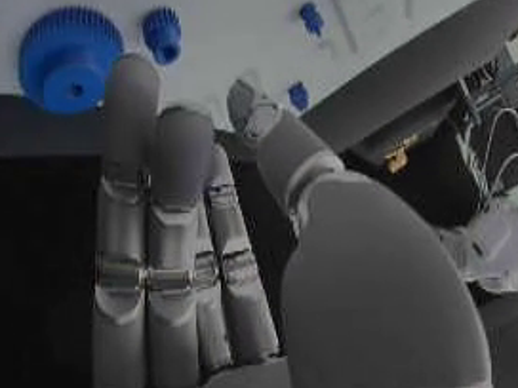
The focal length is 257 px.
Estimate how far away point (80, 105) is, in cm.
11.7
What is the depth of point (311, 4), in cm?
16.9
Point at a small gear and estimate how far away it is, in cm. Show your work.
Pixel: (164, 33)
Edge pixels: (160, 8), (160, 63)
Size in the image = 63 - 8 = 55 px
Physical size ≈ 2.7 cm
Depth = focal length * physical size / size in the image = 257 * 2.7 / 55 = 12.6 cm
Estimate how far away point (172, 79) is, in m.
0.174
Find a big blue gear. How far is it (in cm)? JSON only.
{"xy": [73, 60], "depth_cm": 9.3}
